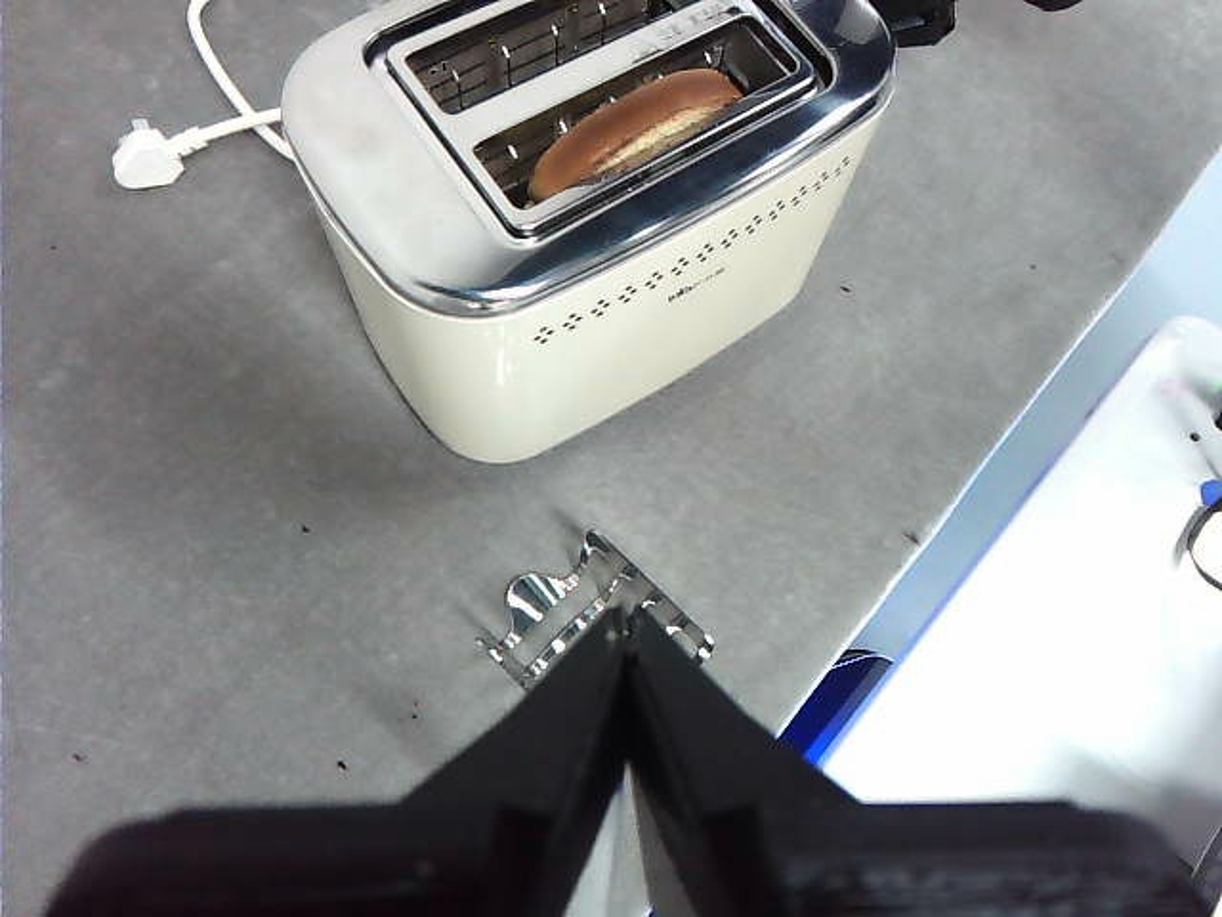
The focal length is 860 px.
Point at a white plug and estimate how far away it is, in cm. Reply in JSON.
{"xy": [146, 161], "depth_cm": 51.7}
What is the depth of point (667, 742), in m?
0.09
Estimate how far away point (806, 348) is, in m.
0.53
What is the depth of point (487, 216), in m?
0.32
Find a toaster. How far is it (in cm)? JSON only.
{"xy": [524, 319], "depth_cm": 32.6}
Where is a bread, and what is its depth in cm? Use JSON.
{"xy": [673, 106], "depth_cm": 34.9}
